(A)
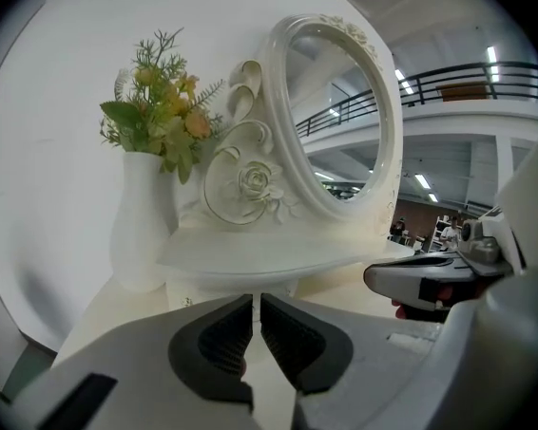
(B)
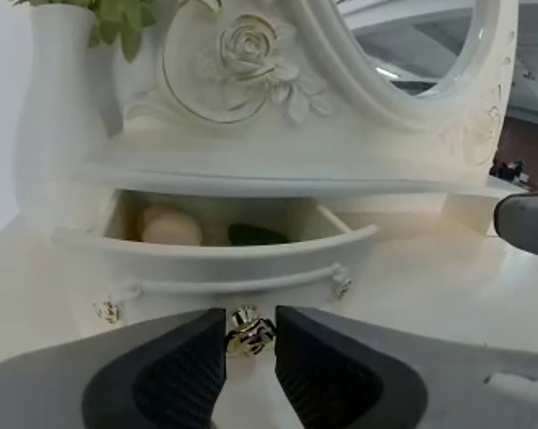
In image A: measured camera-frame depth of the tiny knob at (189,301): 12.6 cm
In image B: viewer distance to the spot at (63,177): 16.6 cm
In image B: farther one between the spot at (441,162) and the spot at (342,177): the spot at (441,162)
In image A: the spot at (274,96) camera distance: 21.7 cm
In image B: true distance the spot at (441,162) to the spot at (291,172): 39.5 cm
